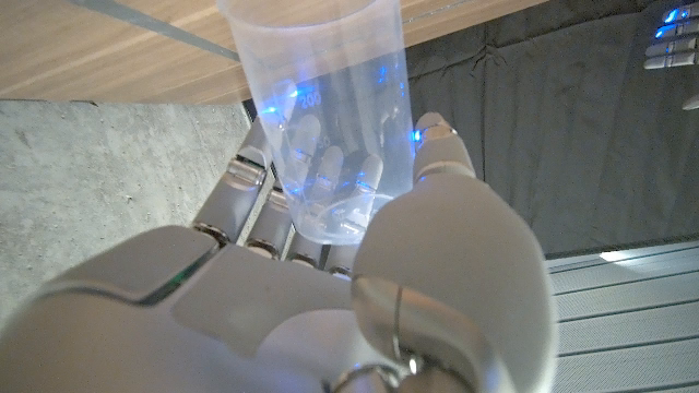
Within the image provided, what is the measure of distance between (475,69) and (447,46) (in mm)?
112

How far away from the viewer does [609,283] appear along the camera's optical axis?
5.393ft

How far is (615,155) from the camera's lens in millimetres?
822

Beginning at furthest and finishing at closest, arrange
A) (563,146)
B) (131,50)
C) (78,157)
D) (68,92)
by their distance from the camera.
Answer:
(563,146)
(78,157)
(68,92)
(131,50)

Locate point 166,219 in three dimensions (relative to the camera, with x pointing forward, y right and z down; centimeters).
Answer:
(44.1, -32.5, 3.0)

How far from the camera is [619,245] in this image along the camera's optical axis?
36.90 inches

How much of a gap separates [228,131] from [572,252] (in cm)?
133.9

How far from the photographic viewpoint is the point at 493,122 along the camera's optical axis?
812mm

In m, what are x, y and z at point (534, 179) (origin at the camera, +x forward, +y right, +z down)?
(0.887, 0.695, -0.077)

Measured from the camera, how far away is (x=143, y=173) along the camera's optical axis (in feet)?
1.370

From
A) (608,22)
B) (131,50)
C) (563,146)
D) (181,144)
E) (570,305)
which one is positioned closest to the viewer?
(131,50)

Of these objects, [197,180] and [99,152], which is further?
[197,180]

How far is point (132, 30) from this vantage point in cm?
21.0

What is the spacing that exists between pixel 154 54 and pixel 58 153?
0.188 metres

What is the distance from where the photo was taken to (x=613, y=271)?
1.718 metres

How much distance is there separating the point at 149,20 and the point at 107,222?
282 mm

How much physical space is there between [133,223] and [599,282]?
8.216ft

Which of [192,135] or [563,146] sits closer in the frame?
[192,135]

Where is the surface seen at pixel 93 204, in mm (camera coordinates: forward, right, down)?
(333, -346, 3)

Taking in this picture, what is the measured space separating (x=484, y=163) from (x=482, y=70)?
28.7cm

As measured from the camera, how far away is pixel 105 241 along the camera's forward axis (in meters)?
0.338

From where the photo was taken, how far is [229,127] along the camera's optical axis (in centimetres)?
72.4

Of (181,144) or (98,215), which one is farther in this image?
(181,144)
